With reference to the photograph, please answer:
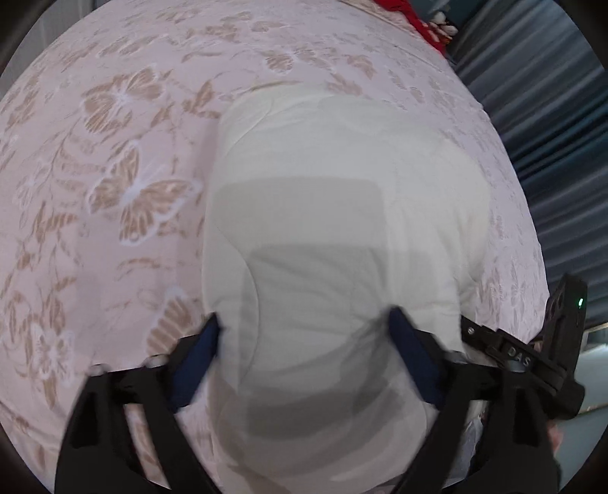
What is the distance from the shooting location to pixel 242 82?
0.818ft

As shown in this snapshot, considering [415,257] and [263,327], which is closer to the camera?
[263,327]

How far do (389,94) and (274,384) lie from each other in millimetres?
491

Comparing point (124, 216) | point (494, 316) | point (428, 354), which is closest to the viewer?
point (428, 354)

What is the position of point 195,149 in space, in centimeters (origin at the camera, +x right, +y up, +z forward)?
(-10.7, 9.6, 20.0)

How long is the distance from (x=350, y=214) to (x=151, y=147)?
0.207 metres

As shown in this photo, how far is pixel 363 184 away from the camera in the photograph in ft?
0.426

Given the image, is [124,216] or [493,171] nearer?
[124,216]

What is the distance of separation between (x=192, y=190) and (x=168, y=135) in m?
0.078

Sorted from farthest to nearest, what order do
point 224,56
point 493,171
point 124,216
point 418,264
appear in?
point 493,171 > point 224,56 > point 124,216 > point 418,264

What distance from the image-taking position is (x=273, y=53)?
0.293m

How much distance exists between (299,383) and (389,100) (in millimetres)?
457

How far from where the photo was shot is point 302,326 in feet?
0.360

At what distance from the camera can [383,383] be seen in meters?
0.111

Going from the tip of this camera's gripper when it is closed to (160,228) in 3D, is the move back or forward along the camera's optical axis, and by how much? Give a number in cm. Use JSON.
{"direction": "forward", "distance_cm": 4.0}

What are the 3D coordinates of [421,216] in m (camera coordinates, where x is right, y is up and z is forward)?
(0.074, 0.019, 0.133)

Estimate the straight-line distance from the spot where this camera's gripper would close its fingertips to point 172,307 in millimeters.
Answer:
105

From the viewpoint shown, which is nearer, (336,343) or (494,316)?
(336,343)

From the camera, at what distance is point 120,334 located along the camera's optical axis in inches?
5.22

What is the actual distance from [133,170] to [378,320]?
239 millimetres

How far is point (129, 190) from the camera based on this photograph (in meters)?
0.167

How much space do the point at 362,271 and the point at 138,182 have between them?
0.673ft

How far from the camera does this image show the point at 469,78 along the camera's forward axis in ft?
3.546

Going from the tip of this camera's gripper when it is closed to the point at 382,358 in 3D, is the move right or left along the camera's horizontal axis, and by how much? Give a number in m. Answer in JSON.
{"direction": "right", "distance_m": 0.044}

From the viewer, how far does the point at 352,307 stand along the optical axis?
116 millimetres

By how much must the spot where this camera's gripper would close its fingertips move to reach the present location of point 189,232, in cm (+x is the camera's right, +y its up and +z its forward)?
(-9.5, 4.7, 4.7)

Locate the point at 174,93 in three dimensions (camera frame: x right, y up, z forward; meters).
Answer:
(-0.161, 0.191, 0.212)
